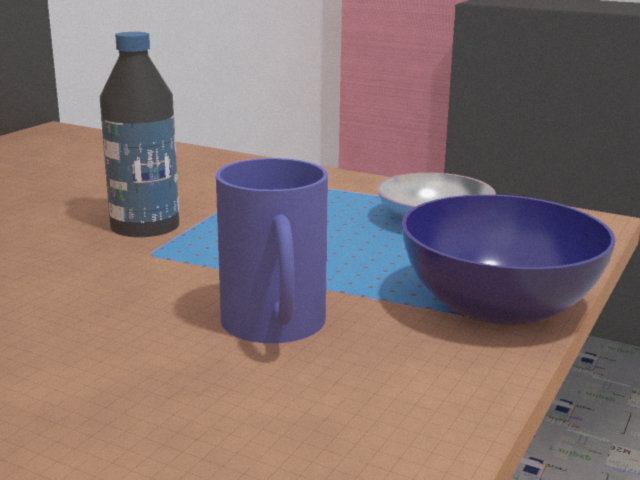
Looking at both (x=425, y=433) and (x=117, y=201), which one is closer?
(x=425, y=433)

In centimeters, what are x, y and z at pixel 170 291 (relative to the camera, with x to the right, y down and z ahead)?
(-12.0, 4.1, 69.2)

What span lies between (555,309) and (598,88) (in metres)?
1.59

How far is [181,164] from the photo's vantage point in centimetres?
102.4

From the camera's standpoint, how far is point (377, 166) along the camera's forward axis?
2.72 meters

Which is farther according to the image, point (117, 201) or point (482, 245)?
point (117, 201)

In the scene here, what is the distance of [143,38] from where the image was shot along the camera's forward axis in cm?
75.8

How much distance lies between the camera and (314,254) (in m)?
0.60

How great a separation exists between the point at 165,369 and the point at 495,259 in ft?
0.97

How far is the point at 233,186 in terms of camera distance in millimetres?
579

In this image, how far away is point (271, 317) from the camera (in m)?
0.60

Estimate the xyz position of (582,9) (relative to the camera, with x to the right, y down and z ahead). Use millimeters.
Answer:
(633, -555, 2073)

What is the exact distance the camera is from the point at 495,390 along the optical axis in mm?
557

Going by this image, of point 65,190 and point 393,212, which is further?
point 65,190

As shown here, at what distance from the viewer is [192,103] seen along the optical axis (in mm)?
2988

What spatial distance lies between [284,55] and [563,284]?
2553mm

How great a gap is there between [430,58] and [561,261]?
191.1 centimetres

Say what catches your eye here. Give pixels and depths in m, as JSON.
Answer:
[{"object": "bowl", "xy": [506, 243], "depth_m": 0.722}, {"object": "bottle", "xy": [139, 143], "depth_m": 0.769}]
